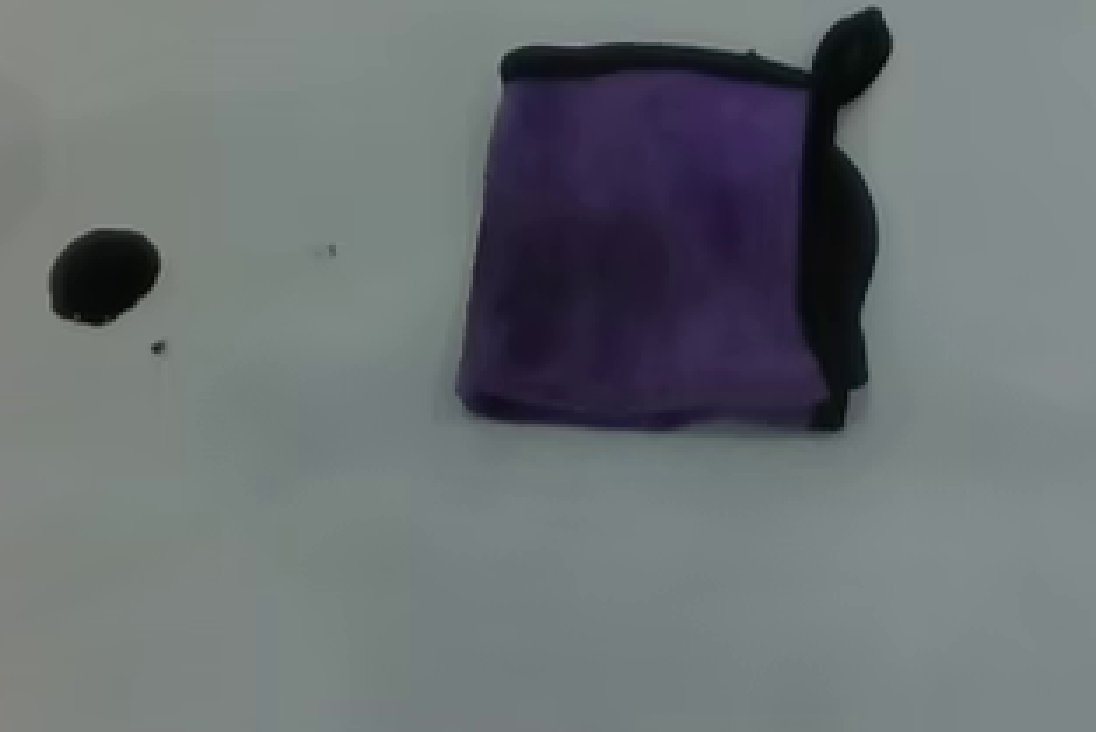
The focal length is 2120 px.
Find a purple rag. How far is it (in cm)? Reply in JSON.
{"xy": [660, 243], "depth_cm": 58.5}
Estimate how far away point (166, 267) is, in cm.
61.0
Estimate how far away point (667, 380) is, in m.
0.566
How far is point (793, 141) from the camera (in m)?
0.601
